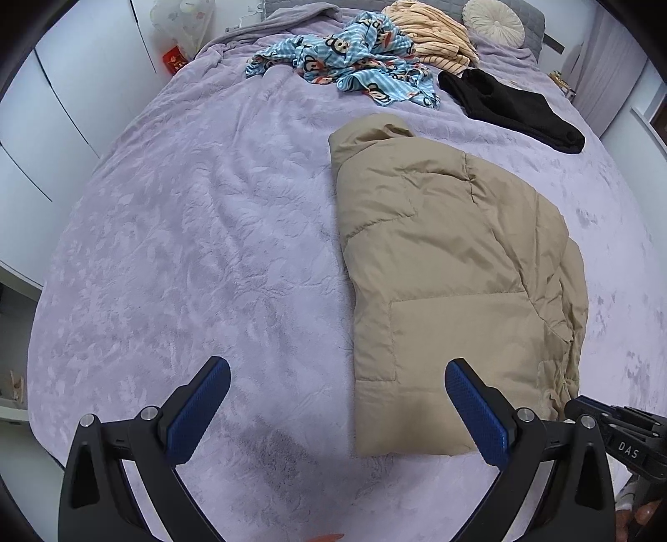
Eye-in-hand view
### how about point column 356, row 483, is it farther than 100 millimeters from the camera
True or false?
true

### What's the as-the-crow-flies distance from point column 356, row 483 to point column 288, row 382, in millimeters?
129 millimeters

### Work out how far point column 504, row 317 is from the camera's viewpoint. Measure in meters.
0.171 meters

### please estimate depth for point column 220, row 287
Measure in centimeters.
28.7 centimeters

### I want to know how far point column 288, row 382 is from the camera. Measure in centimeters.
24.7 centimeters

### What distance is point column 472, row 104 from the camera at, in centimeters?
42.0 centimeters

